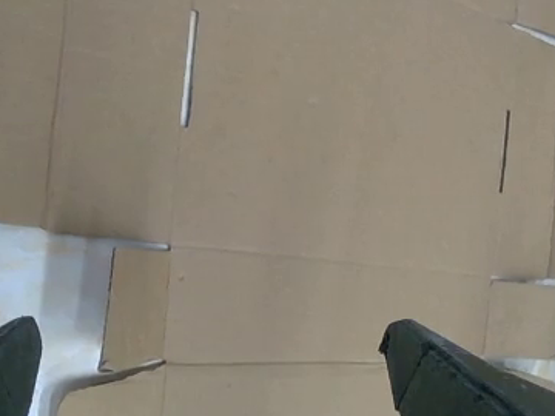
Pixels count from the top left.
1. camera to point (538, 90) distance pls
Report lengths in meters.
Around 0.481 m.
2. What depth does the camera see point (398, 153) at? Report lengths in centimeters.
39.6 cm.
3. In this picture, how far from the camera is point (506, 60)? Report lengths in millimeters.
I'd estimate 458 mm.
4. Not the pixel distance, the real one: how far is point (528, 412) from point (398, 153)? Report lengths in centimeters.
Close to 31.5 cm.
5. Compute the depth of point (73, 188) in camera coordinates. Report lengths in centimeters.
Approximately 27.5 cm.
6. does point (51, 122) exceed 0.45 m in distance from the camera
no
